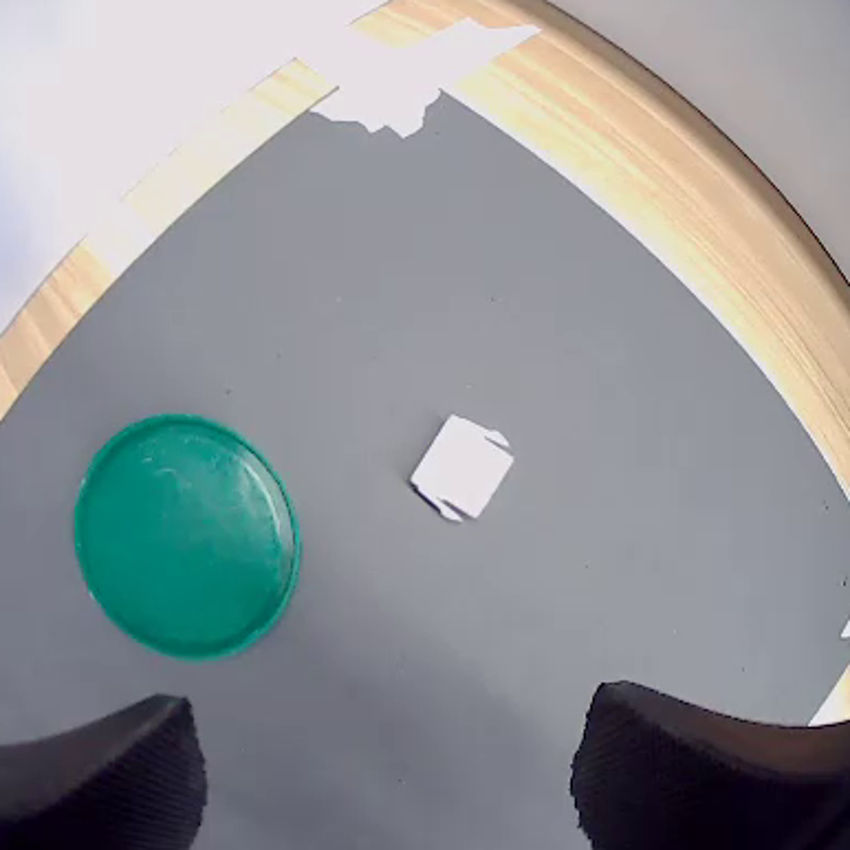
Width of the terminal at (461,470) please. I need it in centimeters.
2.6 cm
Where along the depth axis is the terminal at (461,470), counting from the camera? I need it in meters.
0.197 m
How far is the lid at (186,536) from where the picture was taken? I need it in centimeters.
19.9 cm
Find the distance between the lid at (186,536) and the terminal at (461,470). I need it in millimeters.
95 mm
